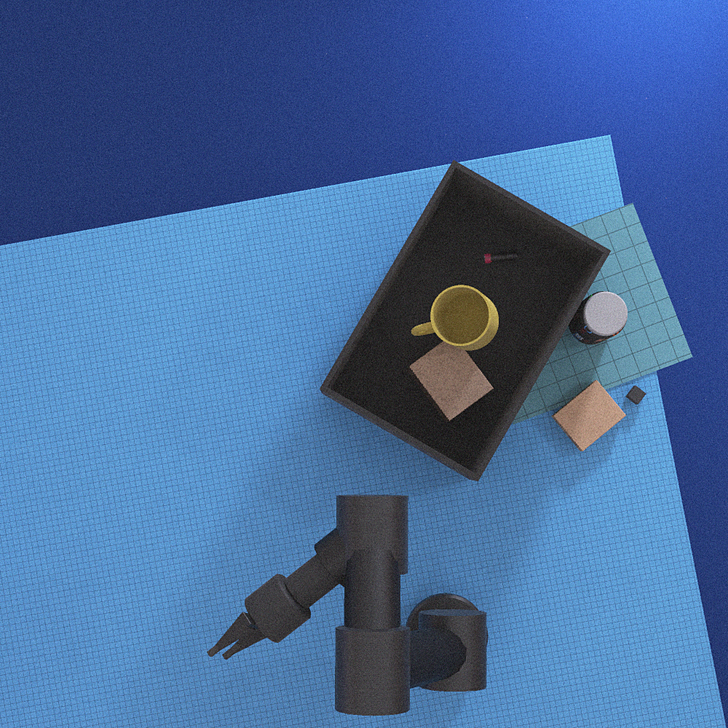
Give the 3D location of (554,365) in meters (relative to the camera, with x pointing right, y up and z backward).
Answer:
(0.291, -0.003, -2.337)

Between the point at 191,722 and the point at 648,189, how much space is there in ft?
4.509

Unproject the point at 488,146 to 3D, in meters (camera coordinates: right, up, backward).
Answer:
(0.244, 0.424, -2.981)

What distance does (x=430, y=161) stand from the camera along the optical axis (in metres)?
2.979

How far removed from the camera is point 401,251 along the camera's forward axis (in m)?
2.176

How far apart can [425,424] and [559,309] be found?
0.271 m

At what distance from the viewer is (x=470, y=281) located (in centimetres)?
234.2

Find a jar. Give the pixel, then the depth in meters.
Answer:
(598,318), 2.189 meters

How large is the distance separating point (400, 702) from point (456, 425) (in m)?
0.547

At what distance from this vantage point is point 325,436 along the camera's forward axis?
233.3cm

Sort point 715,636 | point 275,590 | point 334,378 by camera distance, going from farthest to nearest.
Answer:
point 715,636
point 334,378
point 275,590

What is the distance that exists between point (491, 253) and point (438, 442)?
300mm

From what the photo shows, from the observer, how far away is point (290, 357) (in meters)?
2.340

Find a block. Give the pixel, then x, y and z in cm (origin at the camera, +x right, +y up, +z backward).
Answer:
[635,394], at (41.3, -4.7, -231.7)

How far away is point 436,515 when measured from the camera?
2.326 meters

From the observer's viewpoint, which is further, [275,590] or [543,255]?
[543,255]

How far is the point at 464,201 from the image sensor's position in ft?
7.708

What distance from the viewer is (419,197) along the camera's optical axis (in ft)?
7.728

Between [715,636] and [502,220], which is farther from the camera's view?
[715,636]
